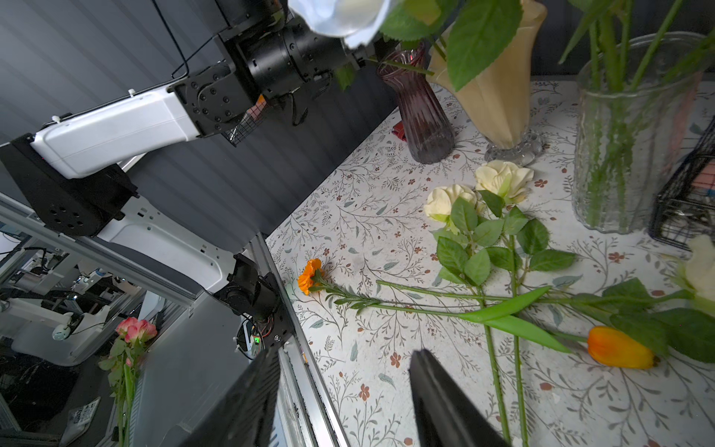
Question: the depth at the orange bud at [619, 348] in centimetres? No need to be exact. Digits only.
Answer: 24

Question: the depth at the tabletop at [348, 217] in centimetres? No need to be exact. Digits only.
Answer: 62

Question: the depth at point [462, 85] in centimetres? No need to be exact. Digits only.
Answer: 16

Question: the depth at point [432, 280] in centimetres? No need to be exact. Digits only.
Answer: 41

